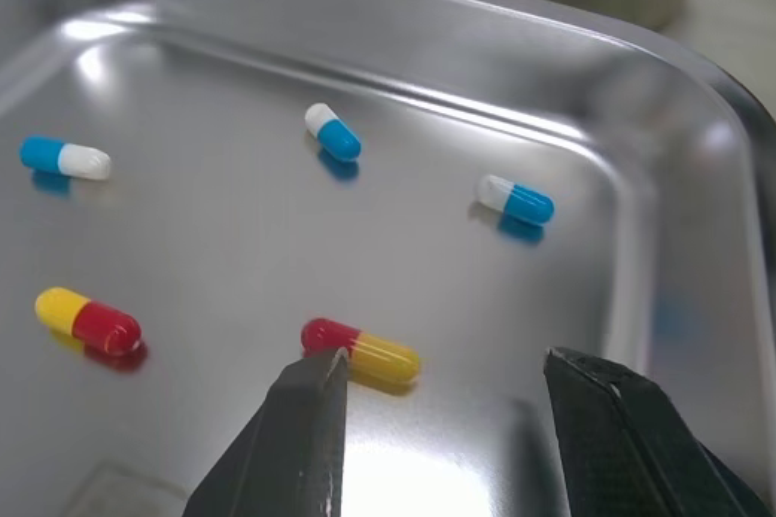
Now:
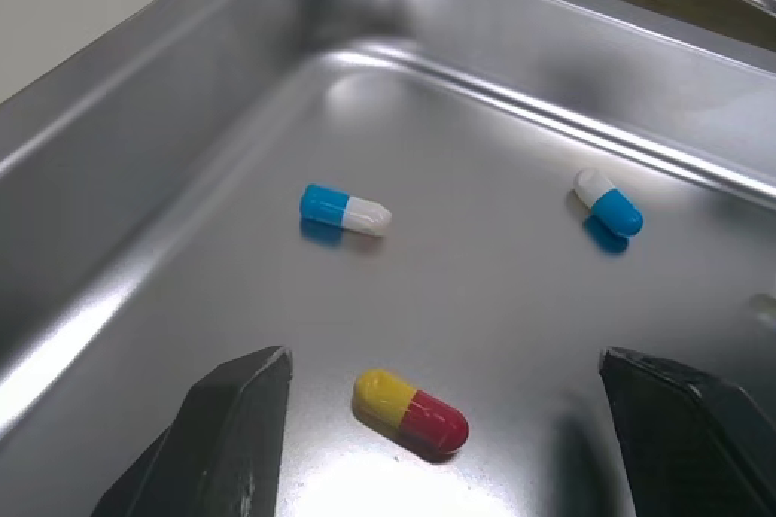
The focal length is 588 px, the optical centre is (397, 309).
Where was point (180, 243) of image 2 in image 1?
out of view
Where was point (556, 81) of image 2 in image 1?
[280, 19]
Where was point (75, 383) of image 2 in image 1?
out of view
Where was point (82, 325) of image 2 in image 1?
out of view
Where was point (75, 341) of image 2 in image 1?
out of view
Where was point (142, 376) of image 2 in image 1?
out of view
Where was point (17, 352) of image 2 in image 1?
out of view
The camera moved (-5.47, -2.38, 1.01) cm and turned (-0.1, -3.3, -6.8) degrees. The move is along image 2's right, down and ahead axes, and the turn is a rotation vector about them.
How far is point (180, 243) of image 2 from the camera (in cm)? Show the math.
Match in image 1: out of view, so can't triangulate
Estimated depth ≈ 11.7 cm
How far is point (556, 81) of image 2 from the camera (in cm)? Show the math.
Match in image 1: (280, 19)
Lens distortion: small
Without the rotation = (280, 19) rotated by (0.1, 3.3, 6.8) degrees = (349, 10)
Parallax in x = 349 - 556 = -207 px
Pixels from centre = 349 - 397 = -48 px
Depth = (focal length * move right - pixels from centre * move ahead) / parallax = (588 * (-5.47) - (-48) * 1.01) / (-207) = (-3216.36 - (-48.48)) / (-207) = -3167.88 / (-207) = 15.3 cm
